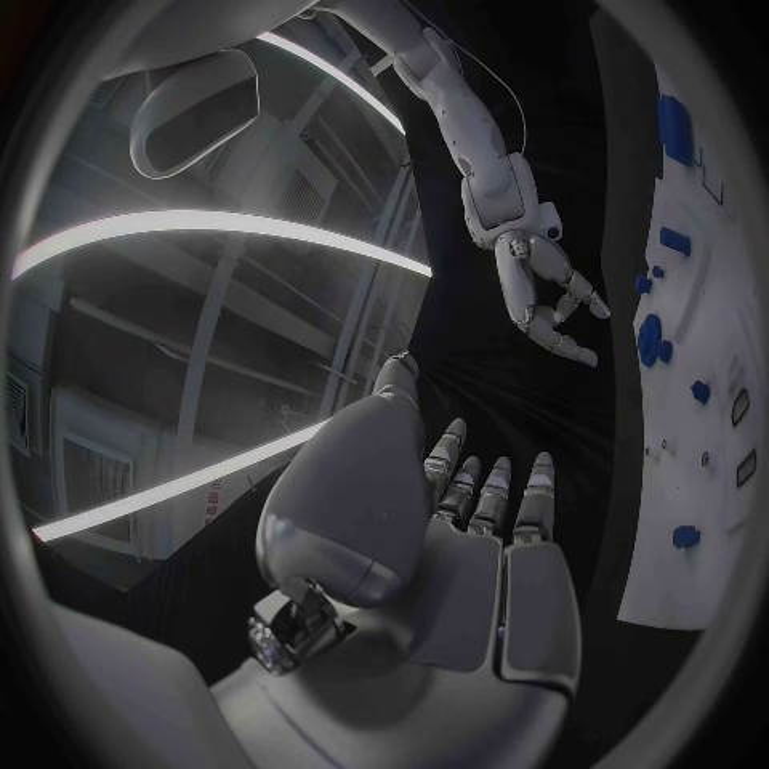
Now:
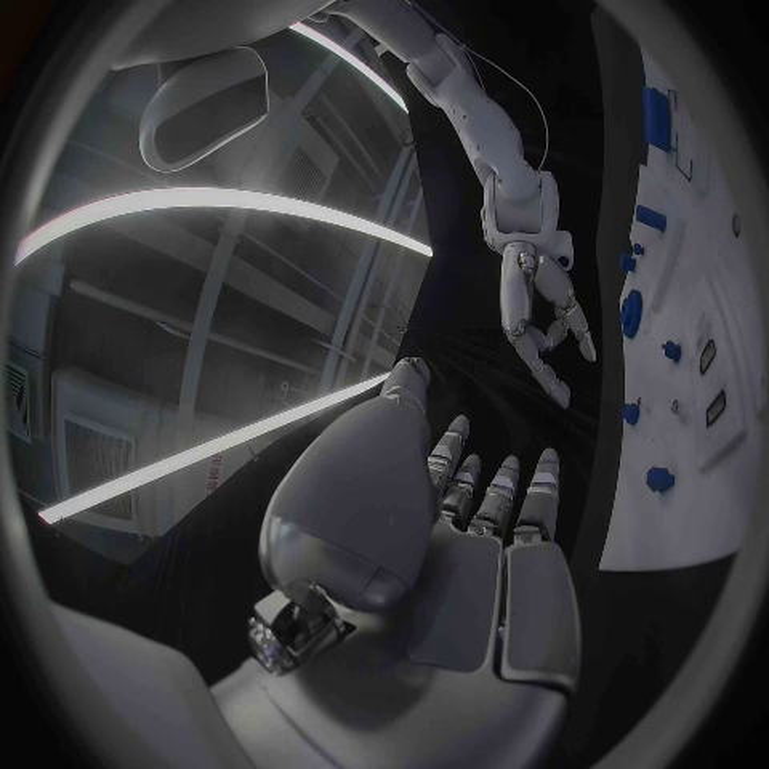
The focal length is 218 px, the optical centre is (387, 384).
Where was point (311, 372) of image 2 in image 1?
[311, 395]
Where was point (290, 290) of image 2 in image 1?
[290, 313]
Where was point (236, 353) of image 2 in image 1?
[235, 376]
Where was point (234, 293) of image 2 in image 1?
[233, 316]
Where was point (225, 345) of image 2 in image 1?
[224, 368]
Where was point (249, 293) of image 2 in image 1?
[248, 317]
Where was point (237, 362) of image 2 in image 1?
[237, 386]
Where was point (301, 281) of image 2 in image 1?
[301, 304]
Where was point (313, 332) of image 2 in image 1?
[313, 355]
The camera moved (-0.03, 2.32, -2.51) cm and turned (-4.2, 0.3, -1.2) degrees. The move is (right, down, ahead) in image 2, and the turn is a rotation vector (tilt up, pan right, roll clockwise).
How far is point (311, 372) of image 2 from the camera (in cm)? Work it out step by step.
Match in image 1: (311, 395)
Lens distortion: small
Without the rotation = (311, 395) rotated by (4.2, -0.3, 1.2) degrees = (310, 377)
Disparity in y = 377 - 372 = 5 px, too small to triangulate
Depth ≈ 267.5 cm
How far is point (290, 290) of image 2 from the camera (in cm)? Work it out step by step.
Match in image 1: (290, 313)
Lens distortion: too large to triangulate
Depth ≈ 226.0 cm
